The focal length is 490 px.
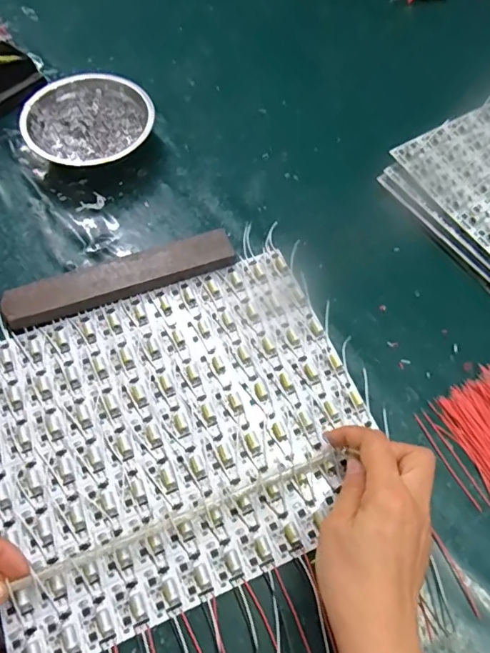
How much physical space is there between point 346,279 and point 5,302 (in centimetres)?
29.6

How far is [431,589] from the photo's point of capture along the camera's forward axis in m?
0.338

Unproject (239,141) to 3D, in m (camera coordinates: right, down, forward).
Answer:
(-0.006, -0.201, 0.536)

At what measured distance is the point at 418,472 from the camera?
1.066 feet

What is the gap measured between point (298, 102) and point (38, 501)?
489 mm

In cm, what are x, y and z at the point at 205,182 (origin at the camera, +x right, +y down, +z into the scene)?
(-4.1, -14.8, 50.5)

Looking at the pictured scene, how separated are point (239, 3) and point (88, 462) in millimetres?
603

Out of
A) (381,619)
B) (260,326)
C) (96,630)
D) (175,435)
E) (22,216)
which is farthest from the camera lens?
(22,216)

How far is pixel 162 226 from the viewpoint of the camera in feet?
1.561

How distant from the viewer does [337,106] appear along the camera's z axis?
557mm

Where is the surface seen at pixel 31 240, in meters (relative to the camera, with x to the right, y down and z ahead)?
(-0.205, -0.082, 0.470)

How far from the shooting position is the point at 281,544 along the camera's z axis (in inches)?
13.59

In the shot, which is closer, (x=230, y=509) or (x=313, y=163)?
(x=230, y=509)

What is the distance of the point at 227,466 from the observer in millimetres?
368

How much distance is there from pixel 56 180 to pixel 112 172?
5.8cm

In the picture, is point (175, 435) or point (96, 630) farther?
point (175, 435)

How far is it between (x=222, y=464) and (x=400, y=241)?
0.874 ft

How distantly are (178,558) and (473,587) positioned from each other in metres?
0.204

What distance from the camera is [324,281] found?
44.2 cm

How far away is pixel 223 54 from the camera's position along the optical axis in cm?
60.1

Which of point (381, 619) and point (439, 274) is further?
point (439, 274)

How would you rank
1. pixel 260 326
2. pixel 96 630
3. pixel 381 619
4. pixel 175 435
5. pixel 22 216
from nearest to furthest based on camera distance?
1. pixel 381 619
2. pixel 96 630
3. pixel 175 435
4. pixel 260 326
5. pixel 22 216

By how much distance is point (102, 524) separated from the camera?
0.347 meters
